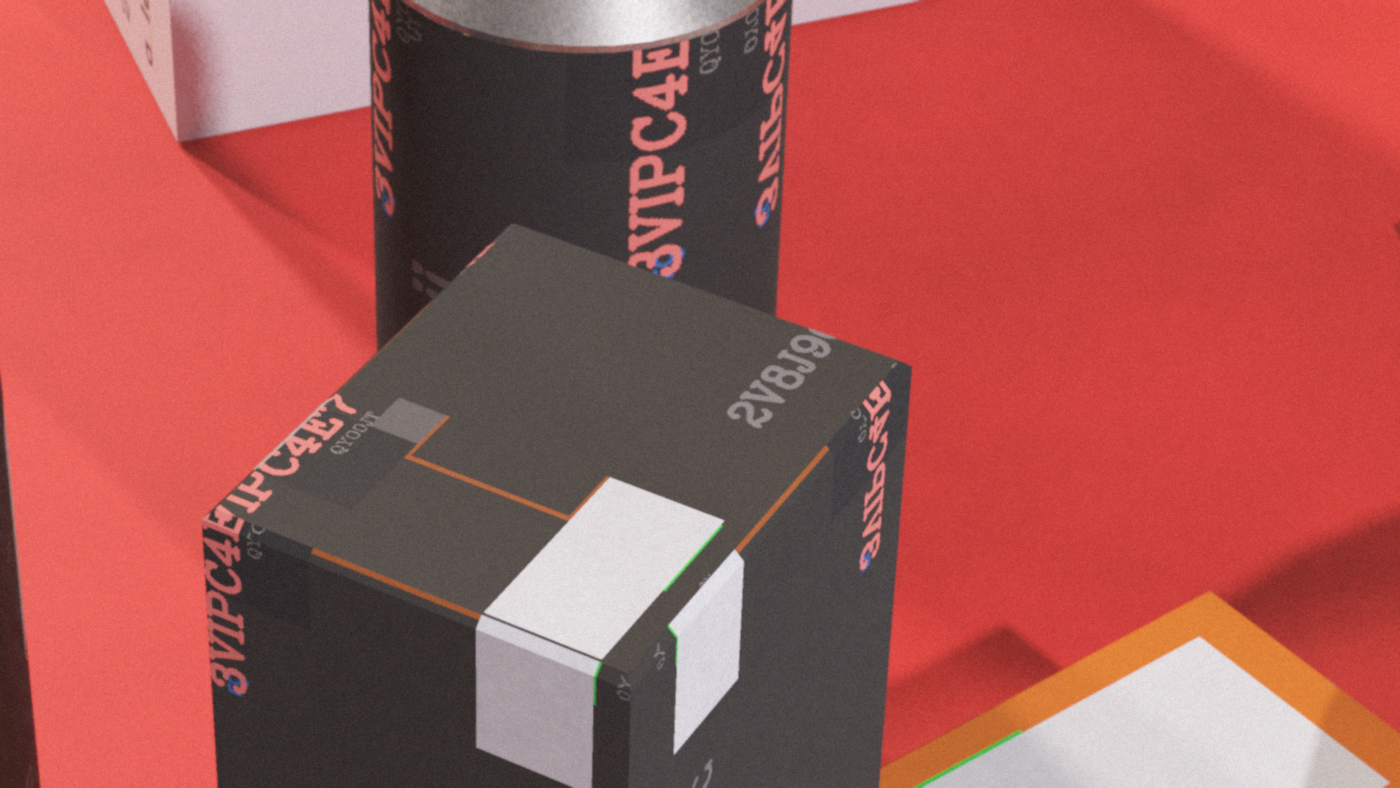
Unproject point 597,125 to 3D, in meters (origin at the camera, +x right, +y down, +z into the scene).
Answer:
(-0.012, -0.032, 0.484)

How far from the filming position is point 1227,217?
67.9 cm

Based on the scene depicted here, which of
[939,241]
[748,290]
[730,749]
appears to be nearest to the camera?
[730,749]

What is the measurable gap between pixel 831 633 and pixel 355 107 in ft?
1.252

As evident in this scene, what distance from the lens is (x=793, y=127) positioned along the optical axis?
27.43 inches

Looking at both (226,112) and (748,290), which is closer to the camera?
(748,290)

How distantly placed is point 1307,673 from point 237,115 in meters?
0.240

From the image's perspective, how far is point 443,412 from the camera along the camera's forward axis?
0.316 meters

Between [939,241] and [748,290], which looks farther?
[939,241]

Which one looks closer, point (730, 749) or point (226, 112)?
point (730, 749)

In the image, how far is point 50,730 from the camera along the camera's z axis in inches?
22.46

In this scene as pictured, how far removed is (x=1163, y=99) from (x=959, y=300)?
7.2cm

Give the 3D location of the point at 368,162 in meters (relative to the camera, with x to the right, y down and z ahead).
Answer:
(-0.056, -0.039, 0.684)

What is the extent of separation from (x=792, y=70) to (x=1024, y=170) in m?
0.049

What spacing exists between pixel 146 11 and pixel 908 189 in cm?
13.4

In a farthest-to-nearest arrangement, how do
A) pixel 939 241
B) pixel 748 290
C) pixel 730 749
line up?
pixel 939 241, pixel 748 290, pixel 730 749

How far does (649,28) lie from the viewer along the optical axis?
1.569 ft

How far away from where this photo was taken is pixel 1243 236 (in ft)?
2.215

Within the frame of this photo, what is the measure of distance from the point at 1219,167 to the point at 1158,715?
0.190 m

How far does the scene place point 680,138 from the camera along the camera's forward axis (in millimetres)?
489

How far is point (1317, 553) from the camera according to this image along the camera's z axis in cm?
61.0

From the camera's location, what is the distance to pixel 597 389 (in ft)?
1.045

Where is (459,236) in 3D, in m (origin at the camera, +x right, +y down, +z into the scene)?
(-0.030, -0.020, 0.499)
